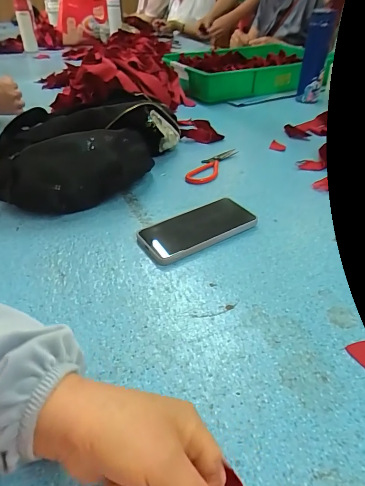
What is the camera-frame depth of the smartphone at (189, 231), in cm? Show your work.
Opposite edges: (144, 251), (247, 210)
Actual size parallel to the image plane ≈ 15.8 cm
Size in the image = √((247 − 144)² + (251 − 210)²) = 111 px
Focal length ≈ 340 px
Distance = focal length × actual size ÷ size in the image = 340 × 15.8 ÷ 111 = 48.4 cm
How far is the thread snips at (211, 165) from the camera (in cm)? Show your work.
Opposite edges: (189, 184), (234, 149)
Actual size parallel to the image plane ≈ 11.1 cm
Size in the image = √((234 − 189)² + (184 − 149)²) = 57 px
Distance = focal length × actual size ÷ size in the image = 340 × 11.1 ÷ 57 = 66.2 cm
